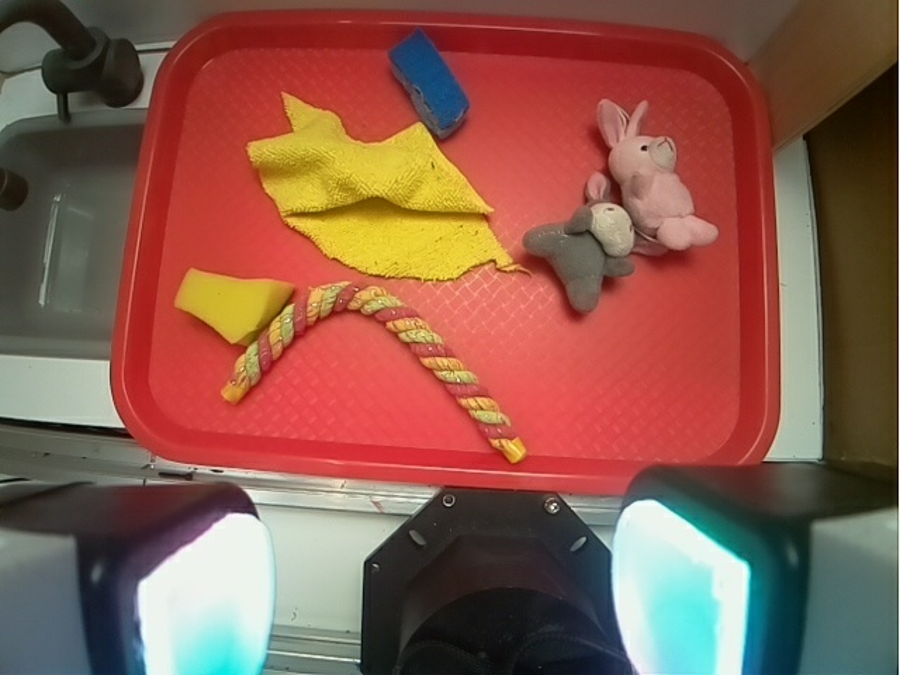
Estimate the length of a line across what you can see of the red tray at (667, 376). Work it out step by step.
Real size ≈ 40.8 cm
Opposite edges: (130, 230), (776, 269)
Size in pixels = sqrt((776 - 130)^2 + (269 - 230)^2) = 647 px
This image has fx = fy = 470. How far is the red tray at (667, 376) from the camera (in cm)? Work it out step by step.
Distance from the camera = focal length * real size / size in pixels = 470 * 40.8 / 647 = 29.6 cm
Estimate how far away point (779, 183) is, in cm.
29.8
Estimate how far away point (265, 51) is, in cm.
31.0
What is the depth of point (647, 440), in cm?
27.9
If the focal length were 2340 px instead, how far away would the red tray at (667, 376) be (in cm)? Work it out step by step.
Distance from the camera = focal length * real size / size in pixels = 2340 * 40.8 / 647 = 147.6 cm
